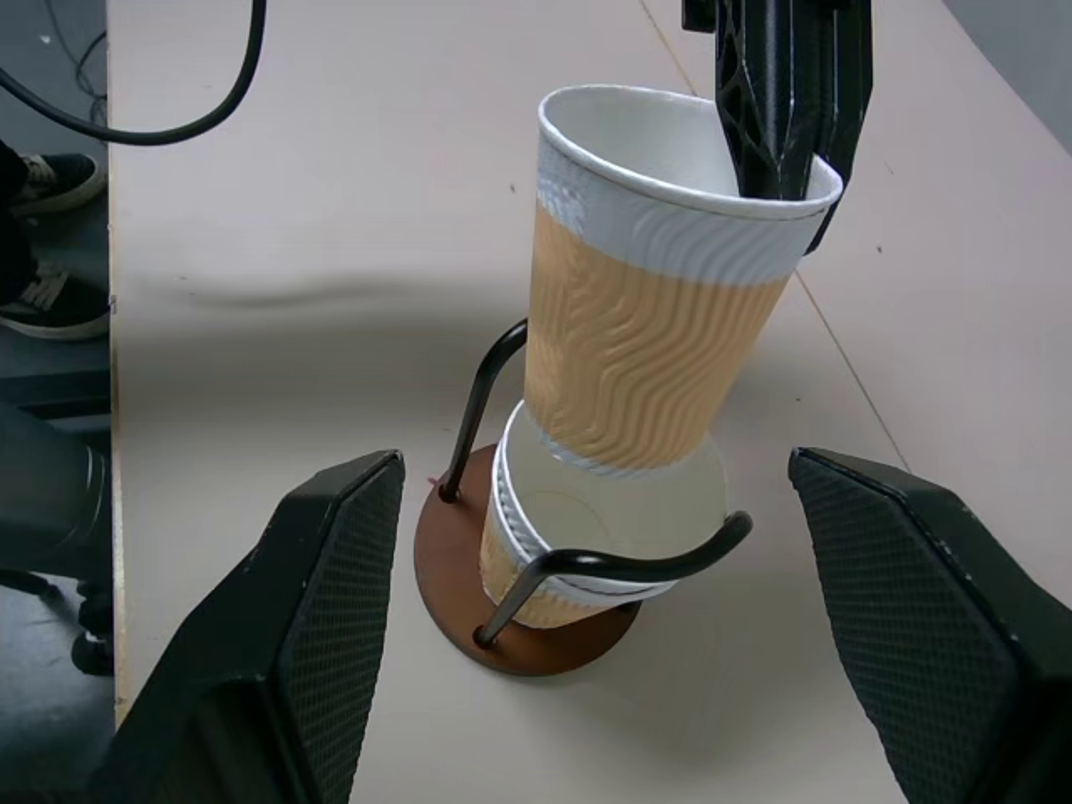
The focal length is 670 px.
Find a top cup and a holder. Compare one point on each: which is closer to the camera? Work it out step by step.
Top cup: pixel (660, 268), depth ~ 13.8 cm
Holder: pixel (444, 568), depth ~ 28.5 cm
Depths: 13.8 < 28.5
Answer: top cup
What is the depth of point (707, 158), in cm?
16.5
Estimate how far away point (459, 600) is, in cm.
27.9
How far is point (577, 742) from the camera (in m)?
0.269
